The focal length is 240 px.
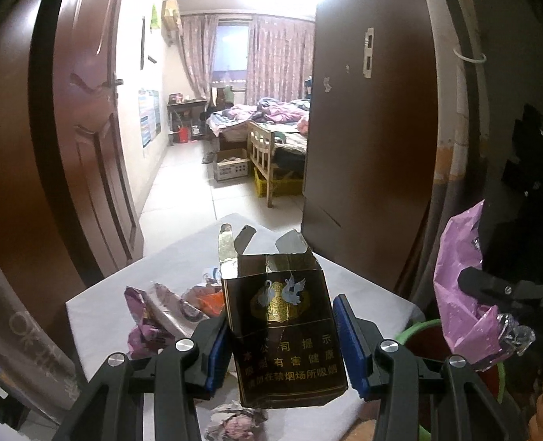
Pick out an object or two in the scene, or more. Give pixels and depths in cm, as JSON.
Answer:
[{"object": "white table", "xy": [104, 307], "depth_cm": 38.8}, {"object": "crumpled paper ball", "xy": [237, 431], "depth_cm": 18.1}, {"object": "bed", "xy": [272, 116], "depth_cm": 240.9}, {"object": "purple wrapper", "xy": [143, 322], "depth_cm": 28.0}]

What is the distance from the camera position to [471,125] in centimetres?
24.6

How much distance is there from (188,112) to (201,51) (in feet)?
3.944

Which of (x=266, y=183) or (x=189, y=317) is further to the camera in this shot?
(x=266, y=183)

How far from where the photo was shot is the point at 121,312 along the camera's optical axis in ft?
1.255

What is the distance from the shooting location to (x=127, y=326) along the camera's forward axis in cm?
35.5

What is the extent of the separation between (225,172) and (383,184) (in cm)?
178.2

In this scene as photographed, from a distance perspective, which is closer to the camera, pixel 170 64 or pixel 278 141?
pixel 278 141

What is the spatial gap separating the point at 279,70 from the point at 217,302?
4686mm

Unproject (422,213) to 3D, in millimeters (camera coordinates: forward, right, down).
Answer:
(396, 290, -20)

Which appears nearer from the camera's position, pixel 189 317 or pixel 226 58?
pixel 189 317

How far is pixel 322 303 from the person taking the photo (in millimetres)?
101

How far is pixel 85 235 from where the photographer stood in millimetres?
497

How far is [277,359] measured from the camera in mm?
88

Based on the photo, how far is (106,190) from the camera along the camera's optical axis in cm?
77.1

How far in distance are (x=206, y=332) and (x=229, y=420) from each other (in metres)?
0.209

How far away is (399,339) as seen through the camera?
319 mm

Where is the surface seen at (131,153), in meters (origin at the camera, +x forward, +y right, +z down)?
(1.564, -1.085, -0.537)
